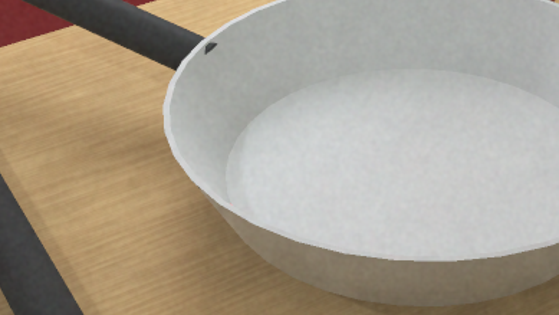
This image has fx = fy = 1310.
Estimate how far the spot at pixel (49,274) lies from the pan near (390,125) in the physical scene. about 20.3 centimetres
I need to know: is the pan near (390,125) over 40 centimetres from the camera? yes
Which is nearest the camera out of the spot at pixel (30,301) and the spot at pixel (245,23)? the spot at pixel (30,301)
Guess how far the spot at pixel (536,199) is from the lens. about 61.4 centimetres
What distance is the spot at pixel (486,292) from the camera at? about 55.3 centimetres
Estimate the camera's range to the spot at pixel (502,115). about 67.2 centimetres
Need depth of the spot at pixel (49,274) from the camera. about 55.1 centimetres
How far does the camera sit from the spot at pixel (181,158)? about 57.9 centimetres
